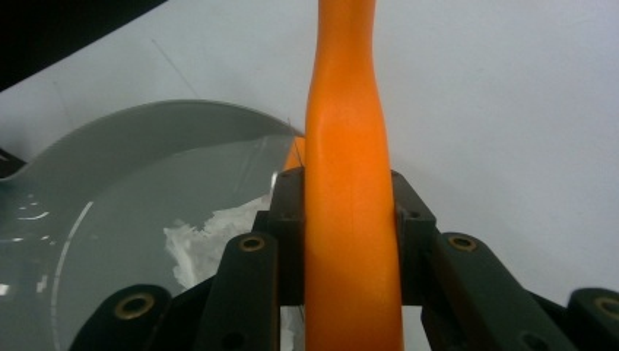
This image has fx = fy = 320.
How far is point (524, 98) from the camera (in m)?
0.179
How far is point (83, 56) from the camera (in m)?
0.290
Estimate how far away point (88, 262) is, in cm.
18.2
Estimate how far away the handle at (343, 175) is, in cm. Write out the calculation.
Actual size: about 2.3 cm
Edge pixels: (306, 176), (390, 175)
Size in the image = sqrt((390 - 306)^2 + (176 - 175)^2) = 84 px
Depth = focal length * actual size / size in the image = 320 * 2.3 / 84 = 8.8 cm
